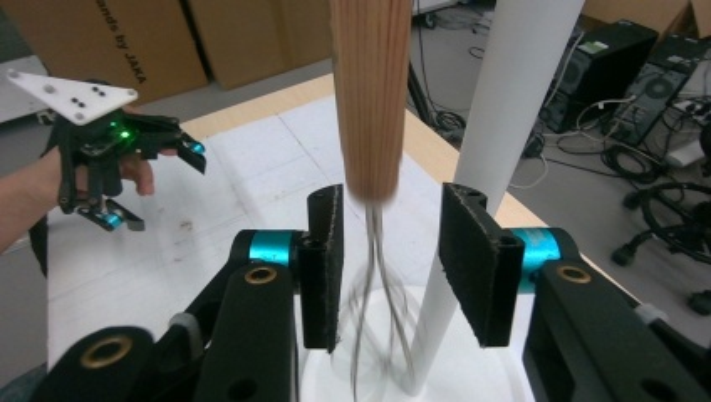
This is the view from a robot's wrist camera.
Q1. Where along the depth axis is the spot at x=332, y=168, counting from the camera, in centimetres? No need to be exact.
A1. 56 centimetres or so.

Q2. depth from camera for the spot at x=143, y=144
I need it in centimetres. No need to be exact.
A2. Looks like 39 centimetres.

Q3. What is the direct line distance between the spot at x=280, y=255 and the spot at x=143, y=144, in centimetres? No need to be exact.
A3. Best guess: 39 centimetres.

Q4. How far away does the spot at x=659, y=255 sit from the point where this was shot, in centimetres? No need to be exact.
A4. It's roughly 117 centimetres from the lens.

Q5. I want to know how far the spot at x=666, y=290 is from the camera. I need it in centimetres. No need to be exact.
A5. It's about 109 centimetres away.

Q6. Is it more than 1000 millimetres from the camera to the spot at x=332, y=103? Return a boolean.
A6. False

